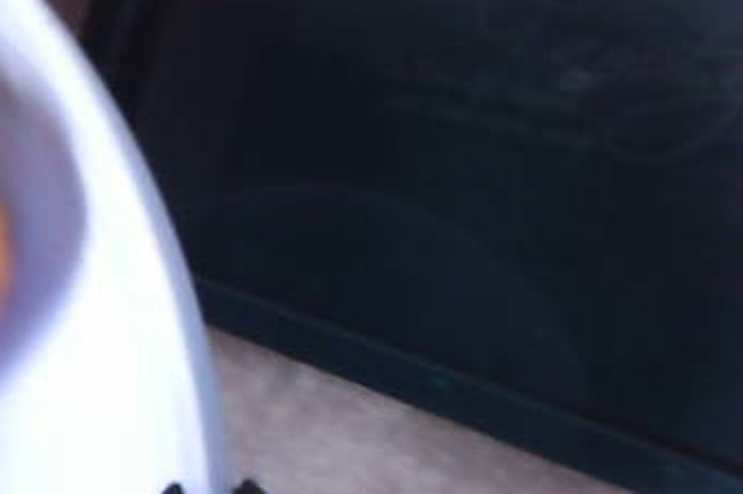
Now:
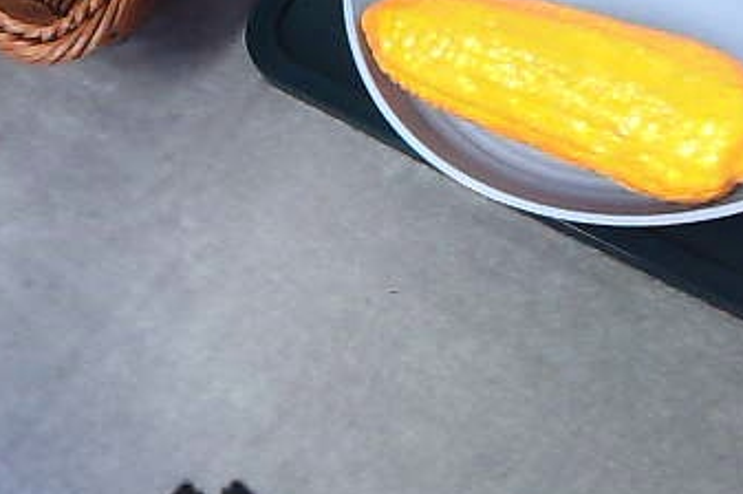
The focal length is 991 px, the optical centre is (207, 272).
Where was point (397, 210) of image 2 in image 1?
[286, 443]
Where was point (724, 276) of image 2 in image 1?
out of view
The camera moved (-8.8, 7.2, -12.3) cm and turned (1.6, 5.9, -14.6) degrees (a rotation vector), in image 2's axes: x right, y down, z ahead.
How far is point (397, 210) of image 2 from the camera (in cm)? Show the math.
In image 1: (286, 443)
Lens distortion: small
Corrected for the turn = (286, 443) rotated by (-1.6, -5.9, 14.6) degrees = (136, 473)
Shift in y = 473 - 210 = 263 px
Pixels from centre = 473 - 272 = 201 px
Depth = (focal length * move down - pixels from centre * move ahead) / shift = (991 * 7.2 - 201 * (-12.3)) / 263 = (7135.2 - (-2472.3)) / 263 = 9607.5 / 263 = 36.5 cm
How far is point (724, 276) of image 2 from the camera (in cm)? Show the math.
In image 1: out of view, so can't triangulate
Depth: about 31.4 cm
